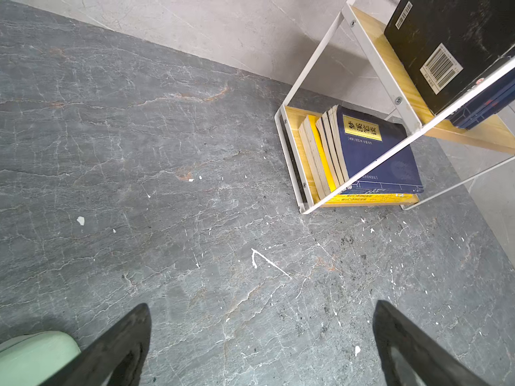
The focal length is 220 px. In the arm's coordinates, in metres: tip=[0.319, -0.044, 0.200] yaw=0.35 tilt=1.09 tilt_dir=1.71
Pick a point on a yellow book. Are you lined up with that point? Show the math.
Yellow book: pixel (313, 118)
Where the gripper would land if lowered straight down: (195, 338)
Gap right in the picture ≈ 0.144 m
Gap up in the picture ≈ 0.306 m
Picture right, in the arm's axes = (cos(yaw), sin(yaw)) = (cos(0.35), sin(0.35)) = (0.939, 0.343)
Picture up, in the arm's axes = (-sin(yaw), cos(yaw)) = (-0.343, 0.939)
Move = gap right * picture right + gap up * picture up = 0.144 * (0.939, 0.343) + 0.306 * (-0.343, 0.939) = (0.030, 0.337) m
Target = tip + move = (0.319, -0.044) + (0.030, 0.337) = (0.349, 0.293) m
Distance to move = sqrt(0.030^2 + 0.337^2) = 0.338 m
Lined up (within 0.02 m)? 0.338 >= 0.02, so no
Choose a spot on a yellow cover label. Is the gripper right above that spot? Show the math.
Yellow cover label: pixel (355, 127)
Where the gripper would land if lowered straight down: (195, 338)
Gap right in the picture ≈ 0.200 m
Gap up in the picture ≈ 0.276 m
Picture right, in the arm's axes = (cos(yaw), sin(yaw)) = (cos(0.35), sin(0.35)) = (0.939, 0.343)
Picture up, in the arm's axes = (-sin(yaw), cos(yaw)) = (-0.343, 0.939)
Move = gap right * picture right + gap up * picture up = 0.200 * (0.939, 0.343) + 0.276 * (-0.343, 0.939) = (0.093, 0.328) m
Target = tip + move = (0.319, -0.044) + (0.093, 0.328) = (0.412, 0.284) m
Distance to move = sqrt(0.093^2 + 0.328^2) = 0.341 m
Lined up (within 0.02 m)? 0.341 >= 0.02, so no
